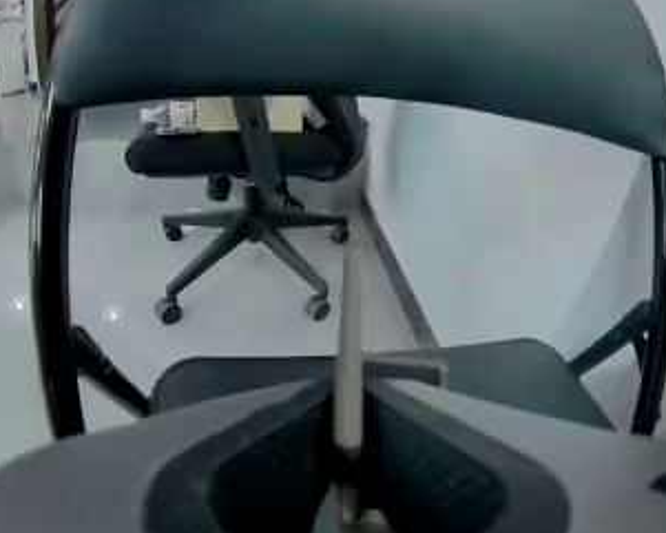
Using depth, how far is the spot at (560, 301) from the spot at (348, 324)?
roughly 417 millimetres
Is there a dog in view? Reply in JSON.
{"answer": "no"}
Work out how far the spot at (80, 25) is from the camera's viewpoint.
The camera is 121 millimetres from the spot at (80, 25).
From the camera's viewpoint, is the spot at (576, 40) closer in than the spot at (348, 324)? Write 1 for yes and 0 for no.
0
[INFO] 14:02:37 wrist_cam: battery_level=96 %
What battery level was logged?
The logged battery level was 96 %.
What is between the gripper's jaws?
a thin, pale upright strip
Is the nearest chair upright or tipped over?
The nearest chair is upright.
